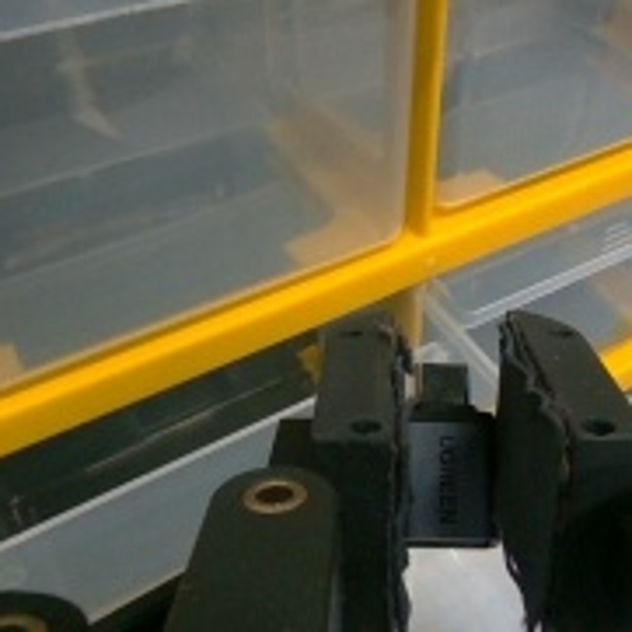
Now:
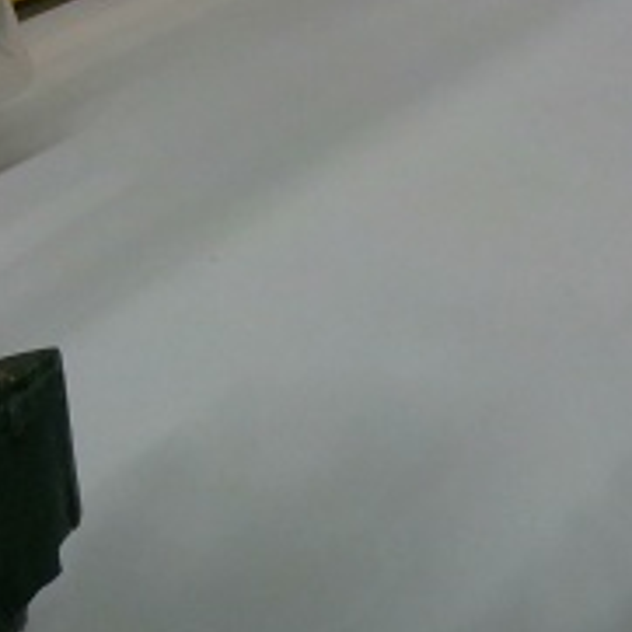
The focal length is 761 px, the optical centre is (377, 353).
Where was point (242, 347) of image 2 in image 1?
out of view
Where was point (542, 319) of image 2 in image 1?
out of view
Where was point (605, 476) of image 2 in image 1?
out of view
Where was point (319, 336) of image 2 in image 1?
out of view
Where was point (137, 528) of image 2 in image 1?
out of view
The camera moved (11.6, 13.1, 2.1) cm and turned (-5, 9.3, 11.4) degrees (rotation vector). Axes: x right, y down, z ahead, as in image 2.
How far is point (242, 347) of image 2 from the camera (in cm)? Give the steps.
Match in image 1: out of view, so can't triangulate
Depth by eye ≈ 17.4 cm
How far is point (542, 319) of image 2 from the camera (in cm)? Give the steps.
Match in image 1: out of view, so can't triangulate
Depth by eye ≈ 18.1 cm
